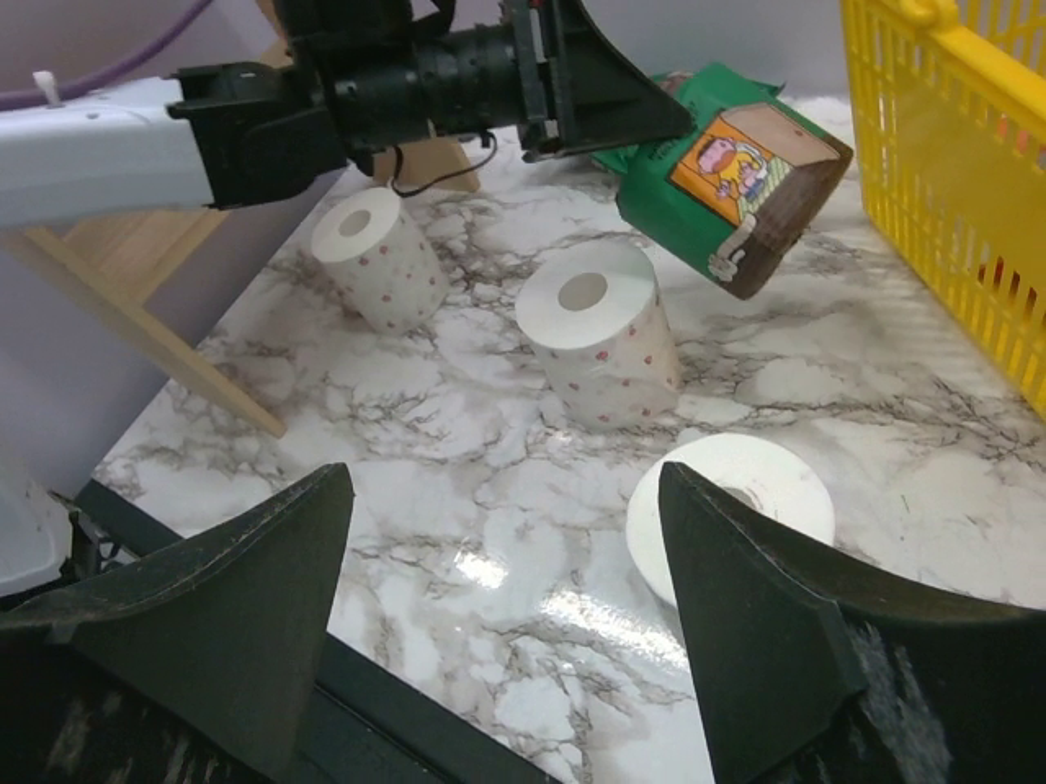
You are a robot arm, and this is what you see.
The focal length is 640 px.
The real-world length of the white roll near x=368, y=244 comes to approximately 5.9 in.
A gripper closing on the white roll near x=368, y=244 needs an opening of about 3.9 in.
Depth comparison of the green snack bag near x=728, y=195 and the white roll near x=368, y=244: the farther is the white roll.
